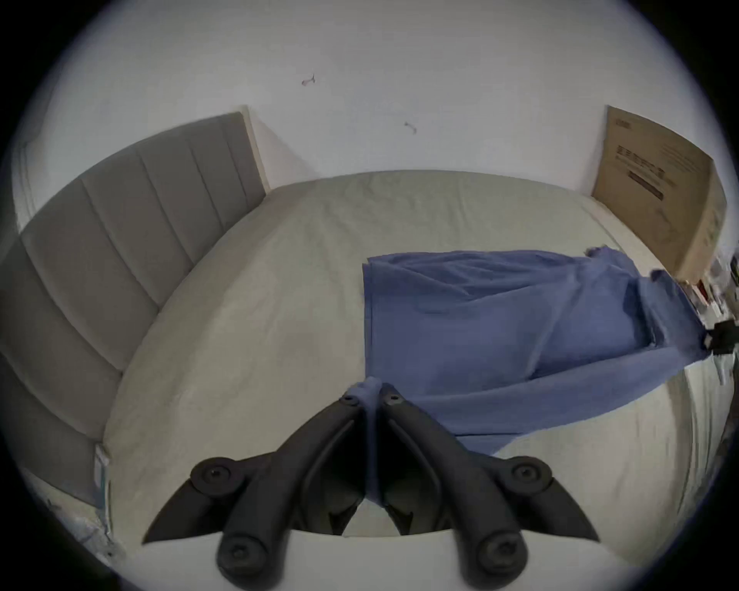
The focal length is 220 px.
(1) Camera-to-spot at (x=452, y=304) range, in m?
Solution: 0.244 meters.
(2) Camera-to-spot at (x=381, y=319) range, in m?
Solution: 0.248 meters.
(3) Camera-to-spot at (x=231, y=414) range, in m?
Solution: 0.184 meters.
